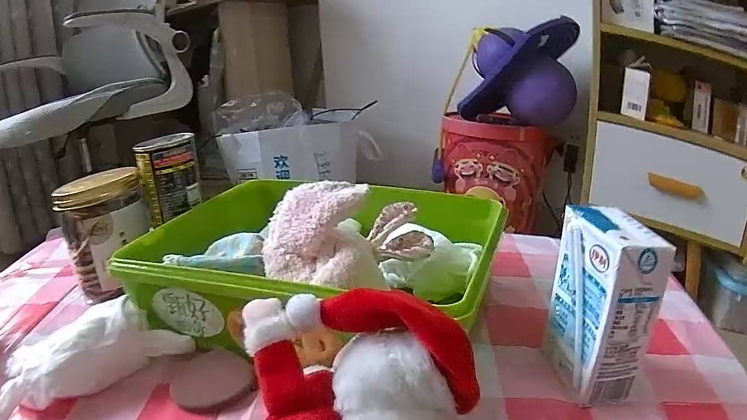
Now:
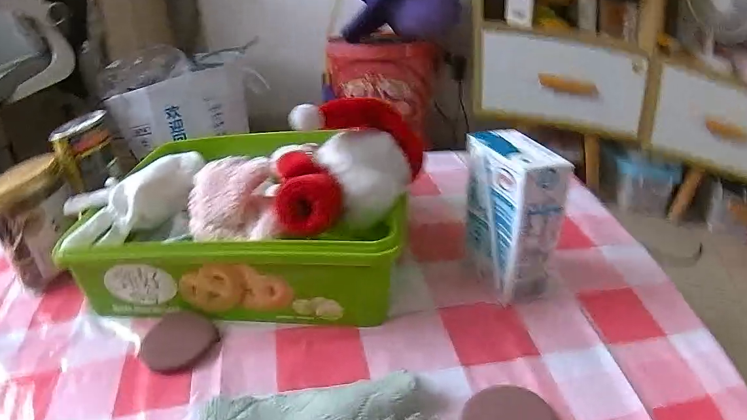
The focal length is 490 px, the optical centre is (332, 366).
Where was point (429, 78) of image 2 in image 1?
[539, 165]
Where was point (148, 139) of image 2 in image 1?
hidden
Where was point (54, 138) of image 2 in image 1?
[137, 150]
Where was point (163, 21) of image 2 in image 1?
[286, 71]
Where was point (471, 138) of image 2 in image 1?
[568, 211]
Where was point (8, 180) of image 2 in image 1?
[85, 184]
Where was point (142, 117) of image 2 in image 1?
[251, 161]
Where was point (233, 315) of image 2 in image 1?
hidden
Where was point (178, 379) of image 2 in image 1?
[201, 419]
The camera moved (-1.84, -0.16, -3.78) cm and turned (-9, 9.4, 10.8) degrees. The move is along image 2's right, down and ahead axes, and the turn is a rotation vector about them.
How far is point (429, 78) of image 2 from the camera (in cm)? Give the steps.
In image 1: (539, 165)
Lens distortion: too large to triangulate
Estimated depth ≈ 100.0 cm
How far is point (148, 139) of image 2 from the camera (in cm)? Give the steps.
In image 1: hidden, so can't triangulate
Estimated depth ≈ 105.1 cm
